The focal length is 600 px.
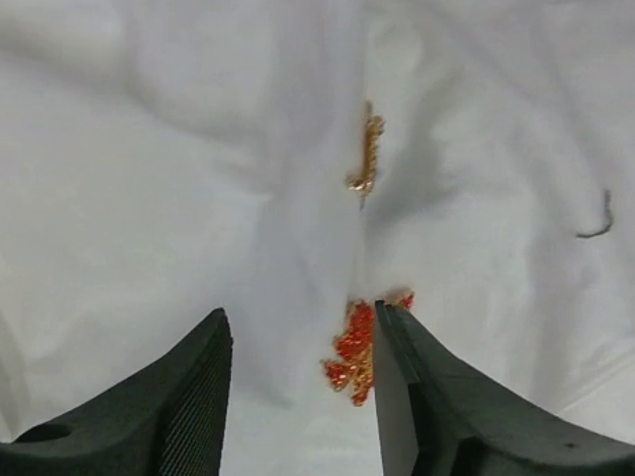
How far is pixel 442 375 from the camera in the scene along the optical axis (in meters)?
0.100

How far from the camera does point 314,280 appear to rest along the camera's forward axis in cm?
21.1

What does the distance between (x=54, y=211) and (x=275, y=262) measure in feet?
0.261

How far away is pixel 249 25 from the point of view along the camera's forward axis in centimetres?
23.4

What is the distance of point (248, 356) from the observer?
0.224 metres

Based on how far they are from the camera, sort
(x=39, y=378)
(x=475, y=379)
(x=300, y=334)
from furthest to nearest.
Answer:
1. (x=39, y=378)
2. (x=300, y=334)
3. (x=475, y=379)

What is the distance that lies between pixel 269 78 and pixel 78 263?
0.101 metres

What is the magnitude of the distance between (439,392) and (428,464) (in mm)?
13

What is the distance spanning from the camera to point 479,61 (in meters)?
0.236

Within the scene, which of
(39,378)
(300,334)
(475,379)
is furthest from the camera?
(39,378)

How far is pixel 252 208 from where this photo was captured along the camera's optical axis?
0.210m

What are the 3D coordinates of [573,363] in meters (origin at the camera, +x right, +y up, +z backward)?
(0.106, -0.052, -0.248)

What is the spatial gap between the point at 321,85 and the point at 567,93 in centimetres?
9.8

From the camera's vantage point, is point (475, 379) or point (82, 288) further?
point (82, 288)

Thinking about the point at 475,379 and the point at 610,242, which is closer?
the point at 475,379

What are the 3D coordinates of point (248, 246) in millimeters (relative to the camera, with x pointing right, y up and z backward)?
(-25, -3, -211)

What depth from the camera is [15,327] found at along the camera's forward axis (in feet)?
0.783

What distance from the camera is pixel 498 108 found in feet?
0.780

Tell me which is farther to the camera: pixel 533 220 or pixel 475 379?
pixel 533 220

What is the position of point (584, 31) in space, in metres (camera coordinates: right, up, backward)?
(0.104, 0.081, -0.234)

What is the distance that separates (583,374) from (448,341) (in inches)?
2.26

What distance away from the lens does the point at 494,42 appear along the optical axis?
0.771 feet

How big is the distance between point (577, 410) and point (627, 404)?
20 mm
